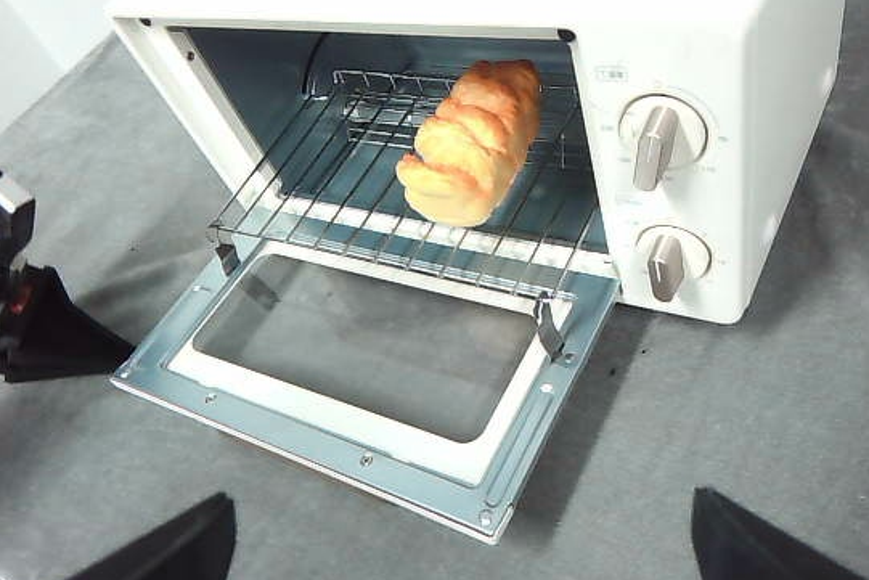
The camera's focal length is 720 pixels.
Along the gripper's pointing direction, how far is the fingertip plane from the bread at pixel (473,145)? About 295 mm
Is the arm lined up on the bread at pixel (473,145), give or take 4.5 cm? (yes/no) Yes
